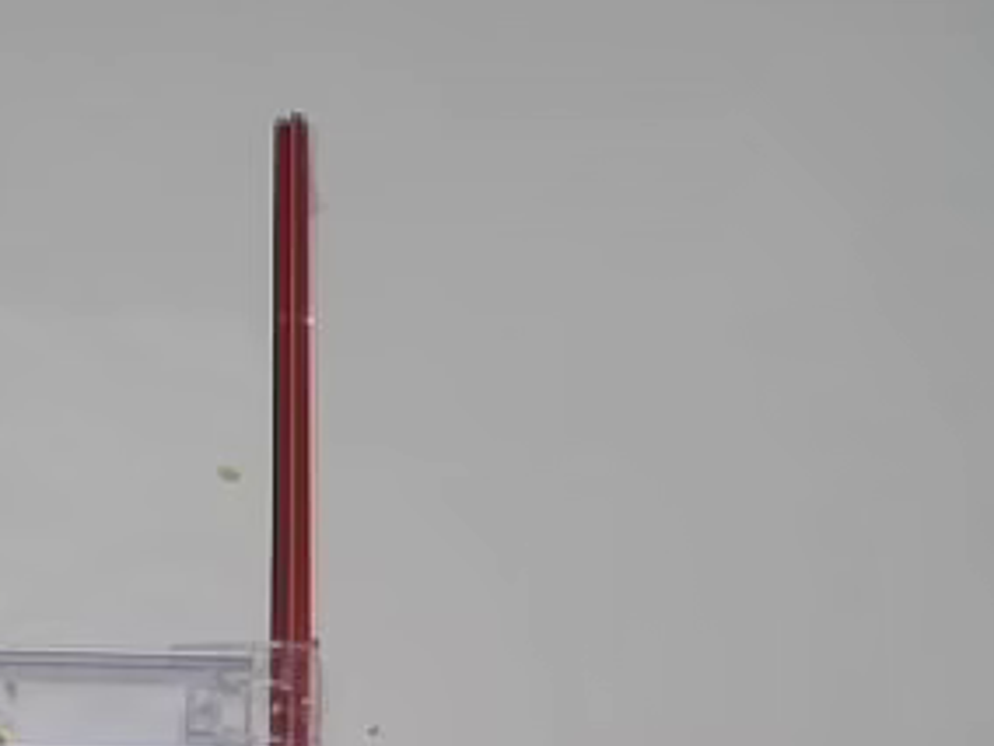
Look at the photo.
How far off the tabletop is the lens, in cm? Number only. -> 34.3
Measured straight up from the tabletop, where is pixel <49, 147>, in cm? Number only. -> 0.0
